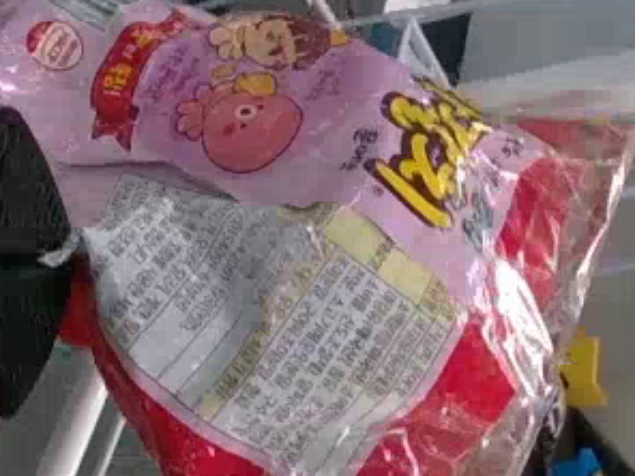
How much more distant than the surface at column 153, row 374 is the surface at column 518, row 52? (in feet) Leave out the unit. Answer: 6.5
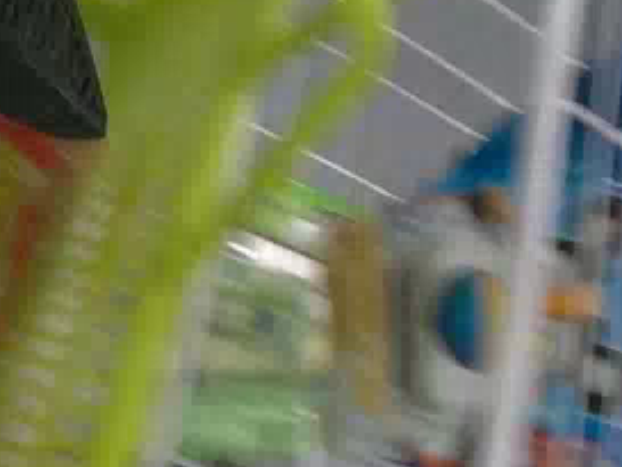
How much more distant than the surface at column 616, row 408 is the surface at column 415, row 340? (in feet) Leave out the unit. Answer: 0.3
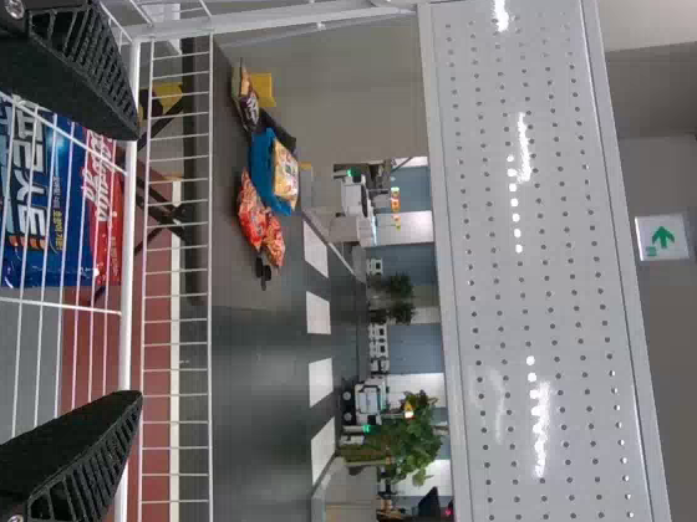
How much more distant than the surface at column 82, row 64 is the surface at column 243, row 14? (in feet) Leave out the unit. Answer: 1.5
